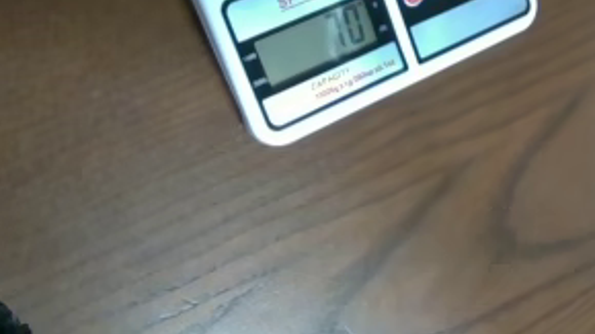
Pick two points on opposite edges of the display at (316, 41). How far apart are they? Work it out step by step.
True size ≈ 4.9 cm
Edge pixels: (263, 64), (369, 20)
Size in pixels = sqrt((369 - 263)^2 + (64 - 20)^2) = 115 px
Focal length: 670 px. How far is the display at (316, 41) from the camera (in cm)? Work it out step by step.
Distance = focal length * true size / size in pixels = 670 * 4.9 / 115 = 28.5 cm
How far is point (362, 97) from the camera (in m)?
0.282
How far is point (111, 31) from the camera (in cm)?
25.9
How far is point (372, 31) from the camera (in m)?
0.282
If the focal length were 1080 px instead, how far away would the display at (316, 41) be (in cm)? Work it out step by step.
Distance = focal length * true size / size in pixels = 1080 * 4.9 / 115 = 46.0 cm
